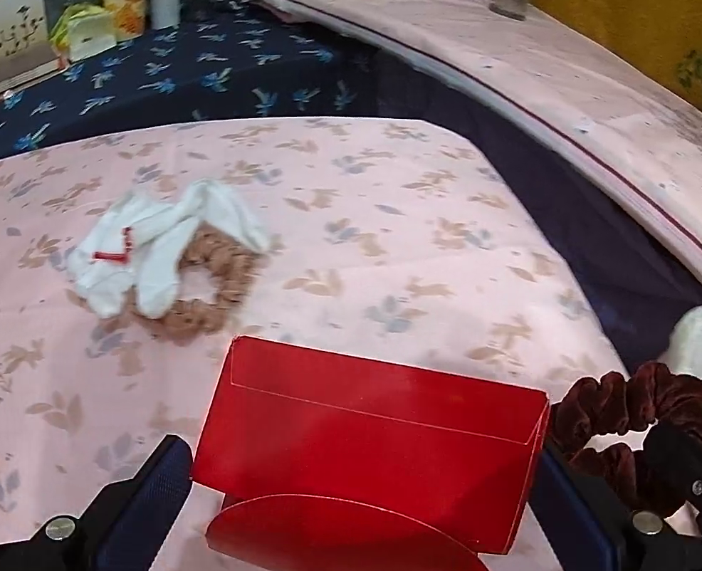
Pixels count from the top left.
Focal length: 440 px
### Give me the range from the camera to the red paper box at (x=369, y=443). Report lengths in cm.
10.5 centimetres

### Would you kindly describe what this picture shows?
A gripper holds a red paper packet above a pale pink cloth with a leaf pattern, with a tan scrunchie and a white fabric item lying on it, a dark red scrunchie at the right, and other patterned fabrics behind.

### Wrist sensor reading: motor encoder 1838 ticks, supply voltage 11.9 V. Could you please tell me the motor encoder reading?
The motor encoder reads 1838 ticks.

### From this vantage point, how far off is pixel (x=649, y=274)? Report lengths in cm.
47.8 centimetres

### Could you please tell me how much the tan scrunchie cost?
I'm sorry, but the price can't be told from a photo.

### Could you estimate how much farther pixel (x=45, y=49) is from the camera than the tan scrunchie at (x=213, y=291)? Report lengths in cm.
29.0 centimetres

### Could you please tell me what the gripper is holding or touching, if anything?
A red paper box or packet.

